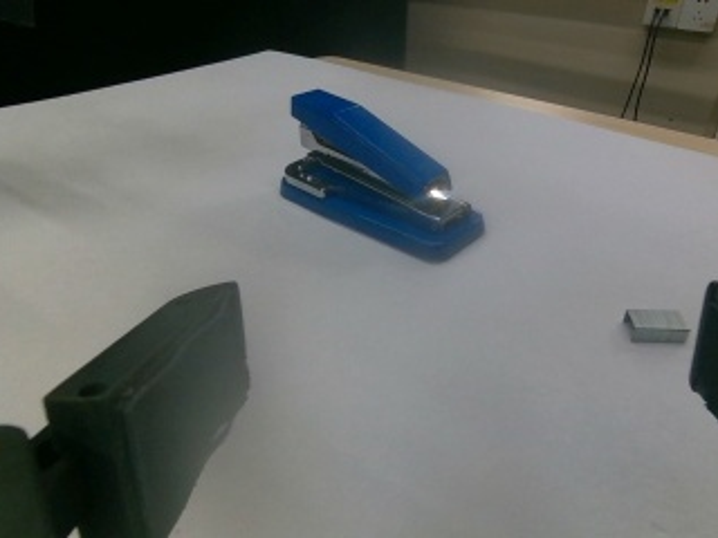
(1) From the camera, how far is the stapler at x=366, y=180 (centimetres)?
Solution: 28.3 centimetres
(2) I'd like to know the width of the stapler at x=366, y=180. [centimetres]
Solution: 5.8 centimetres
